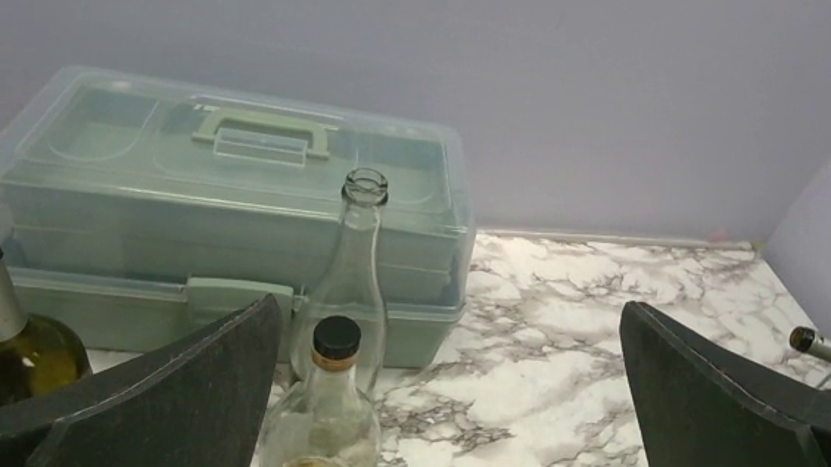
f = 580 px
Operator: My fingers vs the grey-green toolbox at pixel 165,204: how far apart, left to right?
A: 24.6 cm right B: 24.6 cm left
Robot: B
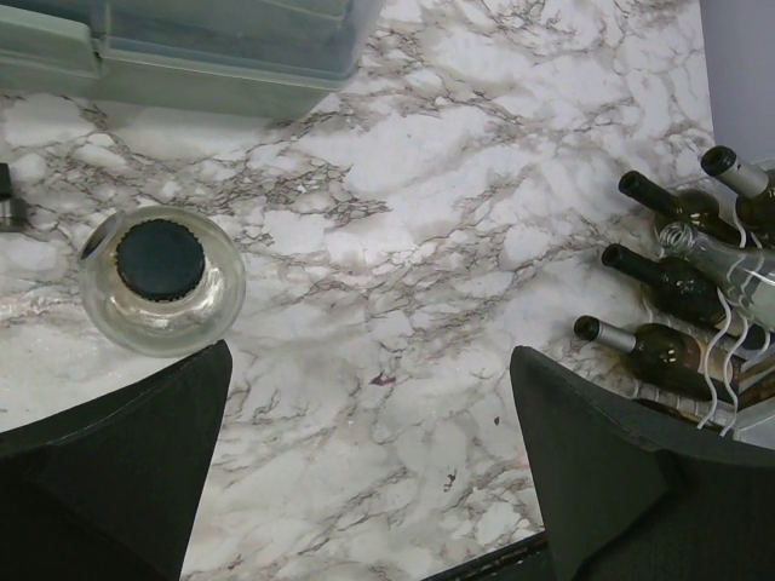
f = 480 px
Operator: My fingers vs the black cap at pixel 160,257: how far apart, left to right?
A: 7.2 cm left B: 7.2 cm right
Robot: A
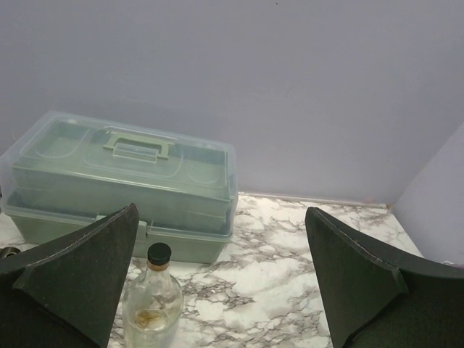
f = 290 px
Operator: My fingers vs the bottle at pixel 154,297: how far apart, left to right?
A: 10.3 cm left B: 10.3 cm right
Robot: A
